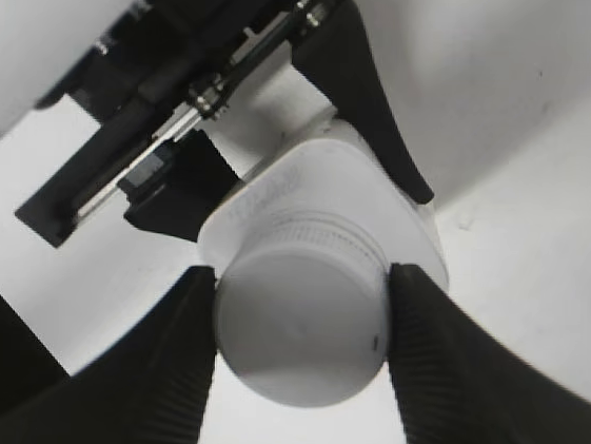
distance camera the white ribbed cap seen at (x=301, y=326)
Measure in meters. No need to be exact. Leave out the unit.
0.11
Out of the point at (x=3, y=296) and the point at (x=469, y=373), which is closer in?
point at (x=469, y=373)
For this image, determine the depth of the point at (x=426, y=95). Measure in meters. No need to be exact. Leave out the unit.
0.21
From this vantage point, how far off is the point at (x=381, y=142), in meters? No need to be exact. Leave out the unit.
0.16
